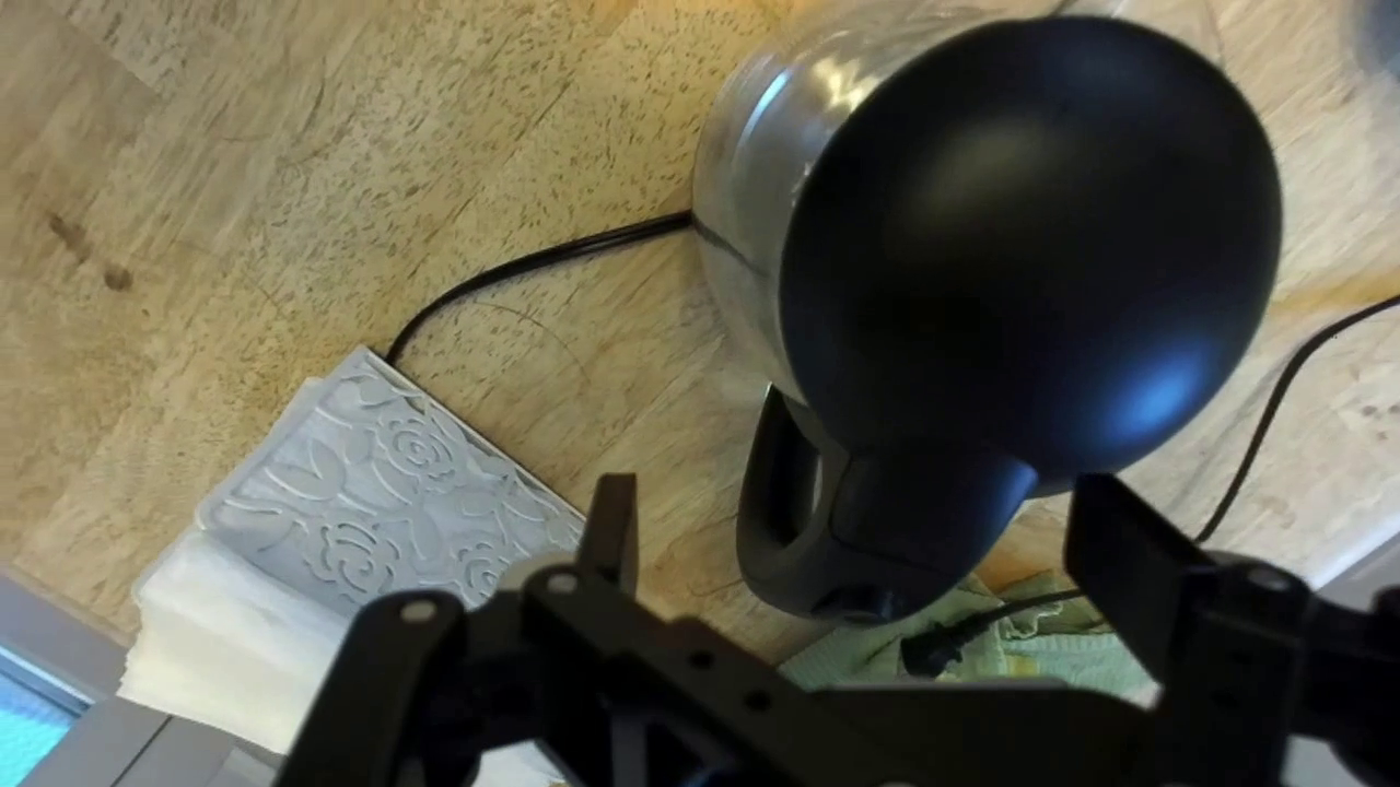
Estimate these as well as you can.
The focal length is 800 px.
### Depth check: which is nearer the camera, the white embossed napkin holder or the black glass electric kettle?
the black glass electric kettle

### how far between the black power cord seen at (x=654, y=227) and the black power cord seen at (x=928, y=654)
256 mm

